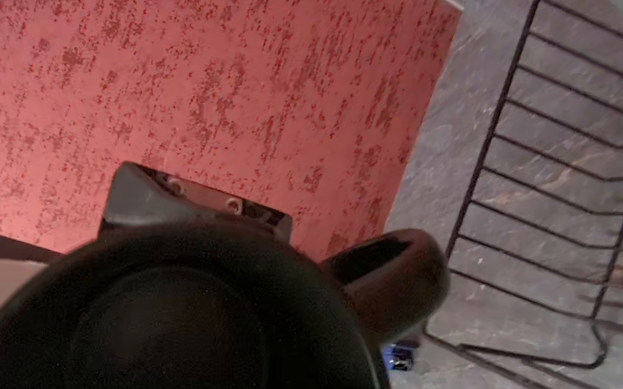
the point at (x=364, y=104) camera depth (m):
0.81
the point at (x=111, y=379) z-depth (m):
0.13
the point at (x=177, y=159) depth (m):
0.73
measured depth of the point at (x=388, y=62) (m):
0.82
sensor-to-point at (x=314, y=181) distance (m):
0.79
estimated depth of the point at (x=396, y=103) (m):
0.83
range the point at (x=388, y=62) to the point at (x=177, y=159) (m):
0.36
